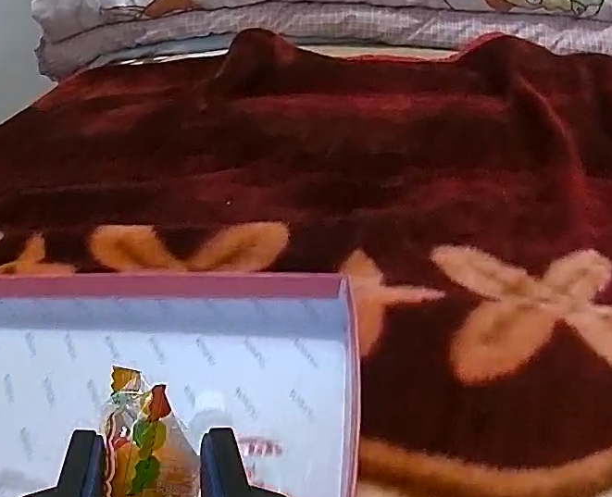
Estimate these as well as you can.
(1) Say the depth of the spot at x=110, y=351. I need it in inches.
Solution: 11.6 inches
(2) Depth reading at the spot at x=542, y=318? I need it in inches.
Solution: 11.9 inches
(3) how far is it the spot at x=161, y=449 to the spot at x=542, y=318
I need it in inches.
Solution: 10.0 inches
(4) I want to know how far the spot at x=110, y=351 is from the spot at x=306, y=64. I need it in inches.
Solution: 23.1 inches
